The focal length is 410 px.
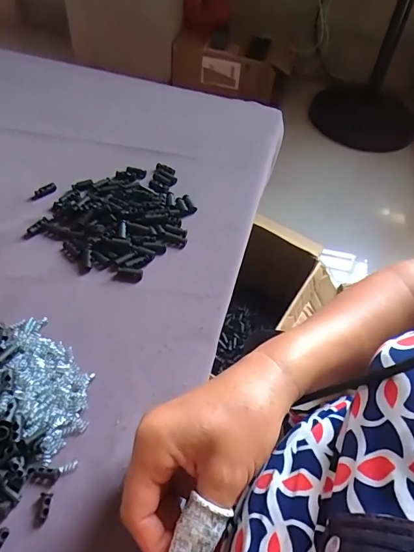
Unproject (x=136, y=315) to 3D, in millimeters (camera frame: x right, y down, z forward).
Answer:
(-65, 36, 374)

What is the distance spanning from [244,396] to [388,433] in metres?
0.08

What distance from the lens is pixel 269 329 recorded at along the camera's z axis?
0.90 meters

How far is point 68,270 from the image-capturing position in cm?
39.9

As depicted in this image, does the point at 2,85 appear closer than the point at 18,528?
No

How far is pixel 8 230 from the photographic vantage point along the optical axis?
42.6cm

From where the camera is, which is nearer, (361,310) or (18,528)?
(18,528)

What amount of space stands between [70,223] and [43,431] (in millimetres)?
216

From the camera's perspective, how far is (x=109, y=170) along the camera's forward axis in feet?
1.62

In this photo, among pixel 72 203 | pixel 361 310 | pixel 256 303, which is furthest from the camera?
pixel 256 303

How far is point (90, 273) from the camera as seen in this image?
1.315ft

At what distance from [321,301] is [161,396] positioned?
59.4cm

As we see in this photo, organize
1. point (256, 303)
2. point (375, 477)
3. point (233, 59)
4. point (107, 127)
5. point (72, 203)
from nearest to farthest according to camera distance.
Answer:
point (375, 477) → point (72, 203) → point (107, 127) → point (256, 303) → point (233, 59)

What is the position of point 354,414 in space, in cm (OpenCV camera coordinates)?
(8.4, 7.9, 23.1)

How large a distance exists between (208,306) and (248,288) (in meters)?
0.63

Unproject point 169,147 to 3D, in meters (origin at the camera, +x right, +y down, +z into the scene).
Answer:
(-0.062, -0.212, 0.671)

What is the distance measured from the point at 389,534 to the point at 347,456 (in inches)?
1.92

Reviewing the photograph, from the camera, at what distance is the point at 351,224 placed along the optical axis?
1.45m

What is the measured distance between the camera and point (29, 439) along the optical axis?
290 millimetres

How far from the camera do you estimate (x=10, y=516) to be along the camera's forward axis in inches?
10.45

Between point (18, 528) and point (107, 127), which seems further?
point (107, 127)

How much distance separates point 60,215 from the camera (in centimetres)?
43.8

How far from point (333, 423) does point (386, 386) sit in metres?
0.07
